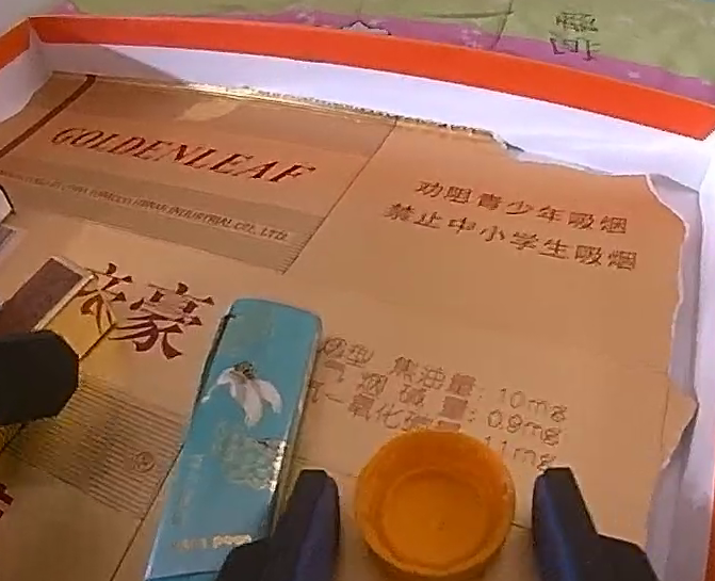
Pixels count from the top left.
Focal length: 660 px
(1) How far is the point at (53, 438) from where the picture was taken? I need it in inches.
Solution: 5.7
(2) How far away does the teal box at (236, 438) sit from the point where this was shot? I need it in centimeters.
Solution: 12.8
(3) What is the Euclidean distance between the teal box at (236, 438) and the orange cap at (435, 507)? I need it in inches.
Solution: 1.6
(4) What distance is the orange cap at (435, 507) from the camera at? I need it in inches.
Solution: 4.7
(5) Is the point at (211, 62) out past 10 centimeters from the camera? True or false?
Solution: True
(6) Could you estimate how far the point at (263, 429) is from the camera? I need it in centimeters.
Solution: 13.1
